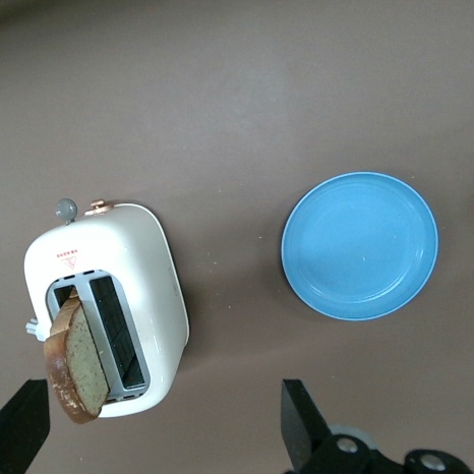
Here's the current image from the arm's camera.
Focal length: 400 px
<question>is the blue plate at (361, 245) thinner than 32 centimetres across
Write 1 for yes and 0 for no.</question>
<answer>1</answer>
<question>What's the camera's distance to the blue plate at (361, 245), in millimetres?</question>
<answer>530 millimetres</answer>
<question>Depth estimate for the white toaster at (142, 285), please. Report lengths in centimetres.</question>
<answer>41.6 centimetres</answer>
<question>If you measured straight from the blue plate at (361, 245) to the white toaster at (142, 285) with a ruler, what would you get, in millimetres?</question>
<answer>305 millimetres</answer>
